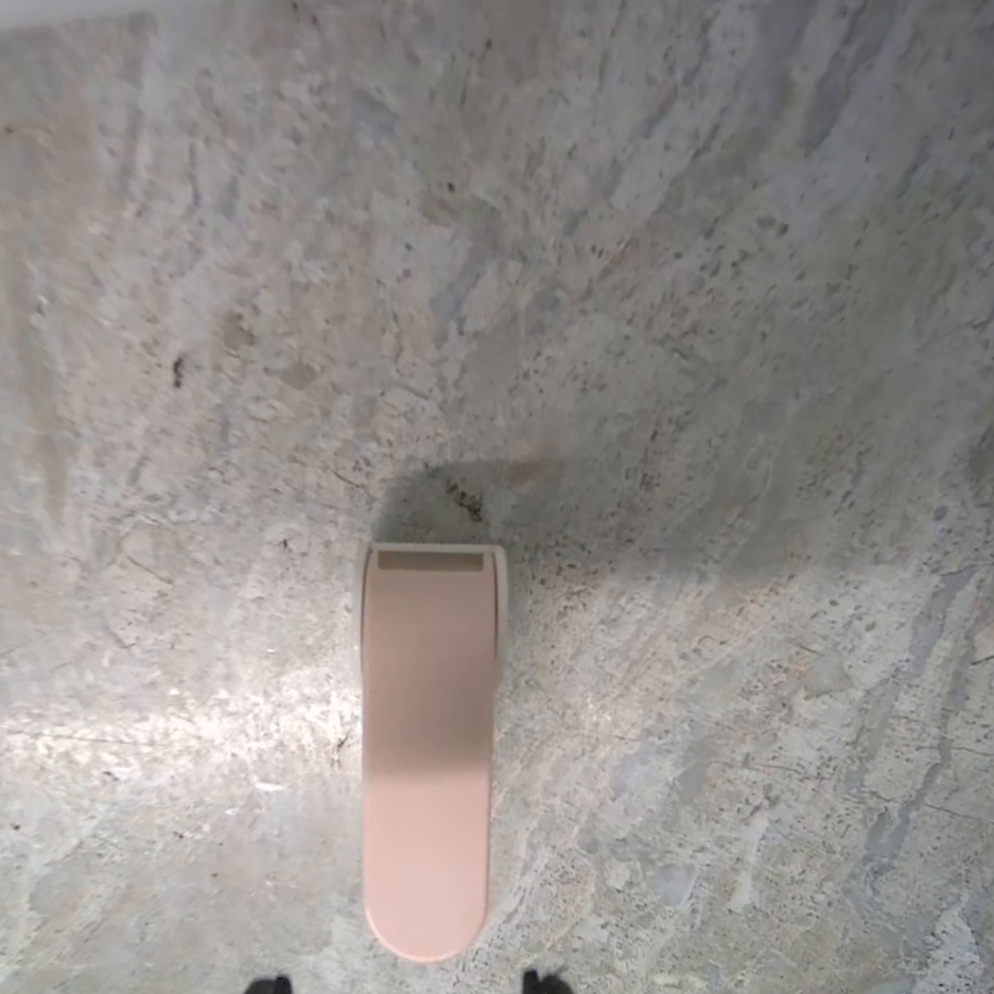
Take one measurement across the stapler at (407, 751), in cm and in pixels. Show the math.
Real size ≈ 2.2 cm
Opposite edges: (361, 750), (493, 754)
Size in pixels = √((493 − 361)² + (754 − 750)²) = 132 px
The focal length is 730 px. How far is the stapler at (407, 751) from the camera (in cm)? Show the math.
Depth = focal length × real size / size in pixels = 730 × 2.2 / 132 = 12.2 cm
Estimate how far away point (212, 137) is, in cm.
12.9
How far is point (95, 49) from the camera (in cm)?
12.5
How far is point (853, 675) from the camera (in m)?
0.157
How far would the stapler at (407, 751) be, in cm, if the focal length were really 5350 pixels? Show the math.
Depth = focal length × real size / size in pixels = 5350 × 2.2 / 132 = 89.2 cm
